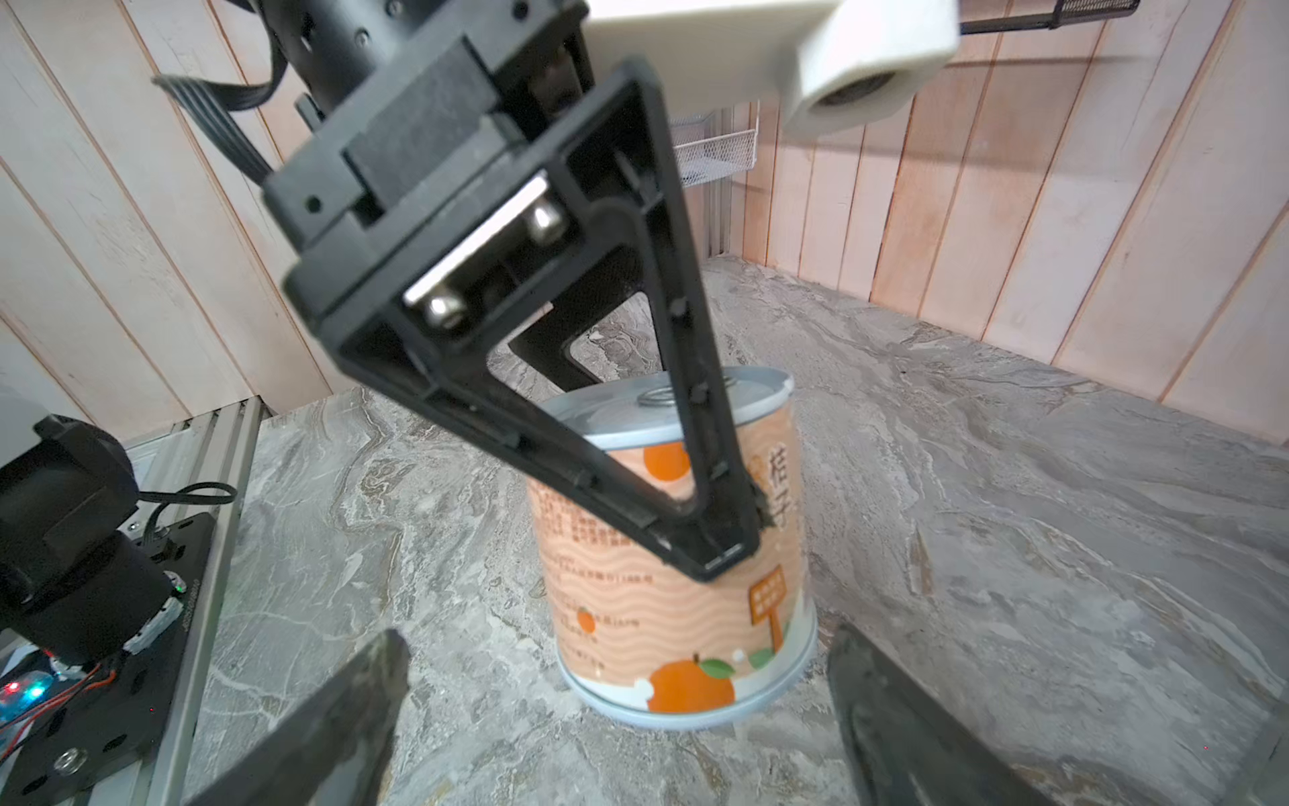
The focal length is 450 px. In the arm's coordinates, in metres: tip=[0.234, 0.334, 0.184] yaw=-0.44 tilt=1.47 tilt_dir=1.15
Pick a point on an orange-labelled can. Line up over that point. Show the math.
Orange-labelled can: pixel (672, 621)
Where the gripper would land: (610, 660)
Gap right in the image ≈ 0.013 m
Gap up in the image ≈ 0.003 m
Image right, in the arm's axes = (cos(yaw), sin(yaw)) = (cos(-0.44), sin(-0.44)) = (0.905, -0.426)
Image up, in the arm's axes = (-sin(yaw), cos(yaw)) = (0.426, 0.905)
Move = gap right × image right + gap up × image up = 0.013 × (0.905, -0.426) + 0.003 × (0.426, 0.905) = (0.013, -0.003) m
Goal = tip + move = (0.234, 0.334) + (0.013, -0.003) = (0.247, 0.331) m
Distance to move = √(0.013² + (-0.003)²) = 0.013 m
Lined up already (within 0.02 m)? 0.013 < 0.02, so yes
